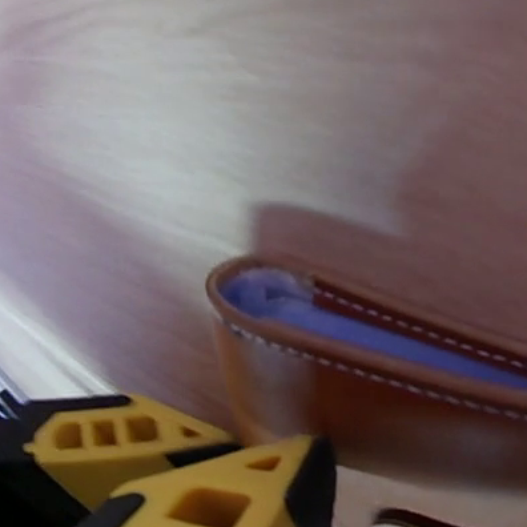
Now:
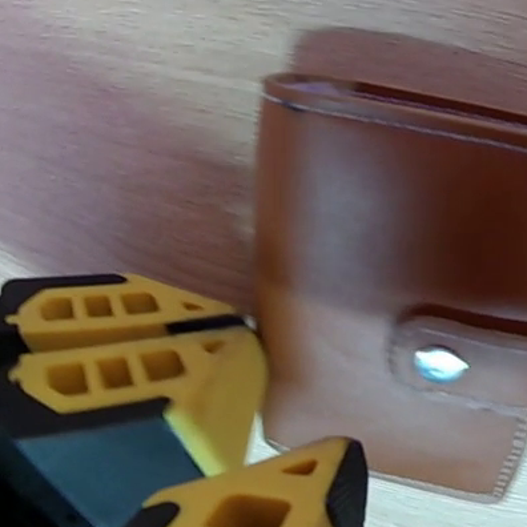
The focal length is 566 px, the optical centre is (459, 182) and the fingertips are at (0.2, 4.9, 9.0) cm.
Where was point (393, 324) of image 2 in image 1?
[368, 521]
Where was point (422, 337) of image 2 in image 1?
out of view
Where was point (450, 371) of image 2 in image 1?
out of view
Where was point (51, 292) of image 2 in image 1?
[63, 416]
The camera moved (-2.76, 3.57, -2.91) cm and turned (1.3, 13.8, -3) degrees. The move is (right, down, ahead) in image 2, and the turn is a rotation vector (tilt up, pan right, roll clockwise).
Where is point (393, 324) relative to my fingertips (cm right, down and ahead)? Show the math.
Match in image 1: (368, 521)
Lens distortion: too large to triangulate
Estimated depth ≈ 12.0 cm
Right of the camera = (x - centre x) * depth / focal length = (393 - 459) * 12.0 / 566 = -1.4 cm
Down from the camera = (y - centre y) * depth / focal length = (324 - 182) * 12.0 / 566 = 3.0 cm
From the fingertips = (right, down, depth) - fingertips = (-1.4, 3.0, 12.0) - (0.2, 4.9, 9.0) = (-1.6, -1.9, 3.0) cm
Is that point where the fingertips would close? no
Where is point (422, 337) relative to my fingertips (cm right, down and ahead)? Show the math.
Match in image 1: out of view, so can't triangulate
Estimated depth ≈ 11.6 cm
Right of the camera = (x - centre x) * depth / focal length = (422 - 459) * 11.6 / 566 = -0.8 cm
Down from the camera = (y - centre y) * depth / focal length = (337 - 182) * 11.6 / 566 = 3.2 cm
From the fingertips = (right, down, depth) - fingertips = (-0.8, 3.2, 11.6) - (0.2, 4.9, 9.0) = (-1.0, -1.7, 2.6) cm
Is that point where the fingertips would close? no
